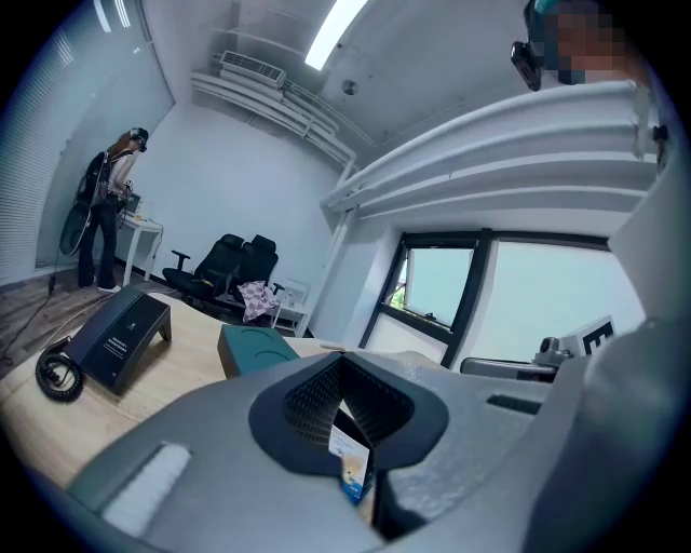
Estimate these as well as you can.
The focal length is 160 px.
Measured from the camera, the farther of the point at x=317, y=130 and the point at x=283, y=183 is the point at x=283, y=183.
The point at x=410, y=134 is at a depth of 1.7 m.
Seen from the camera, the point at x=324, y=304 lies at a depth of 2.4 m.
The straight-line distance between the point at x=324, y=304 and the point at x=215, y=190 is 2.2 m.
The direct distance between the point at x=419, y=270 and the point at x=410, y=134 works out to 1.8 m.
